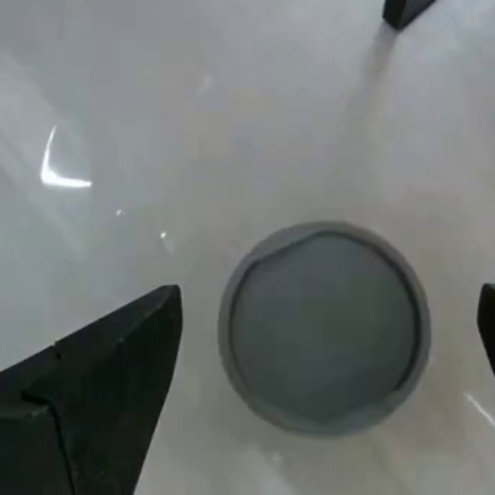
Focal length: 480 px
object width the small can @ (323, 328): 64 millimeters.
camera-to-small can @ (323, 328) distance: 148 millimeters.
